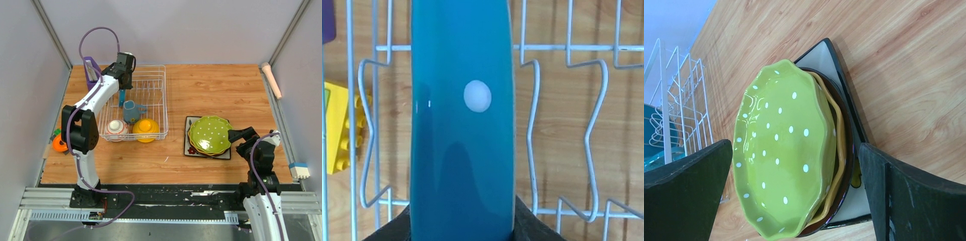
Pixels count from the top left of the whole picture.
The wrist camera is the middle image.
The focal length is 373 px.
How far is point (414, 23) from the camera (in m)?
0.088
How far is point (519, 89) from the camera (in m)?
0.270
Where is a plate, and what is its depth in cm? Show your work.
Location: (462, 111)
Opposite edges: (412, 120), (514, 120)
Apparent span = 514 − 412 = 102 px
True span ≈ 2.5 cm
Distance = focal length × true span / apparent span = 373 × 2.5 / 102 = 9.1 cm
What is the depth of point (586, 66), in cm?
26.2
